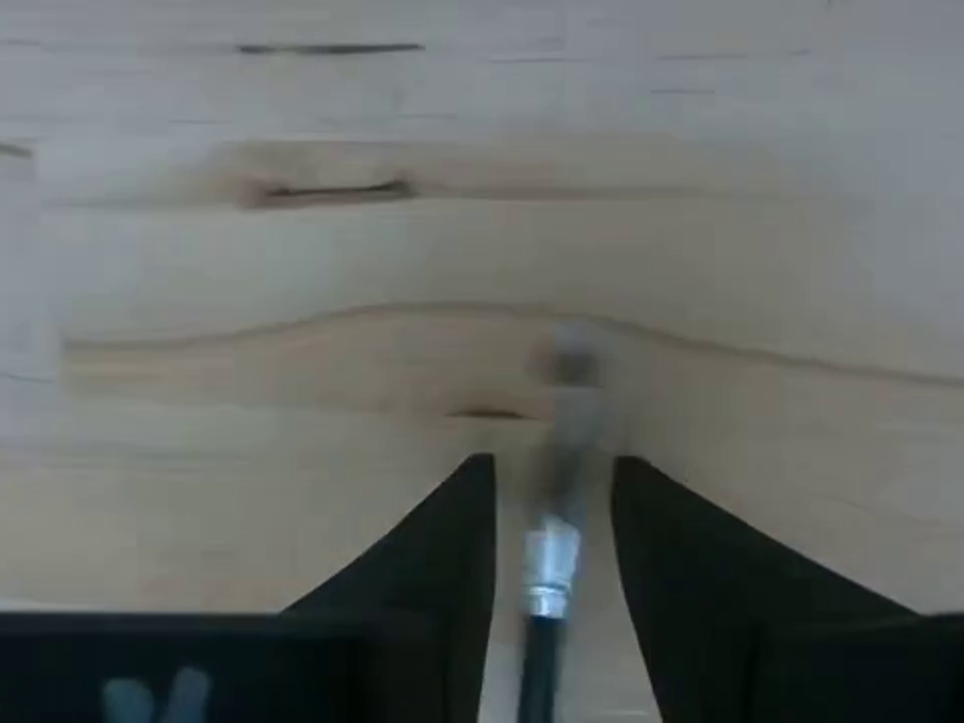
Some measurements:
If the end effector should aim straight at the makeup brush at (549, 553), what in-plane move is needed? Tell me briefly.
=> Move the gripper 0.1 centimeters to the left and 1.3 centimeters down.
